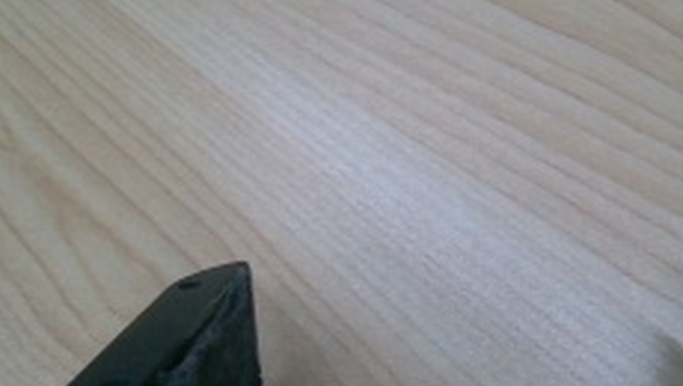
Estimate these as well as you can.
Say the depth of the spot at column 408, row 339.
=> Approximately 107 millimetres.
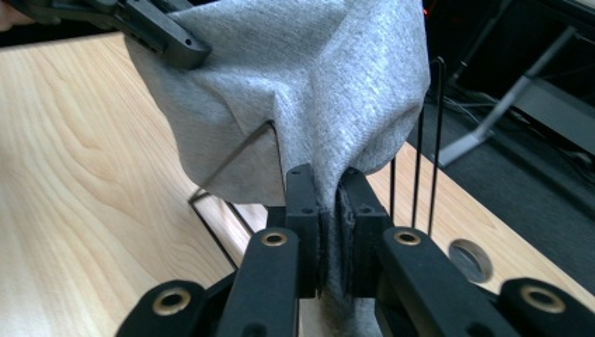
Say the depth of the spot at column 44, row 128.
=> Approximately 329 millimetres.
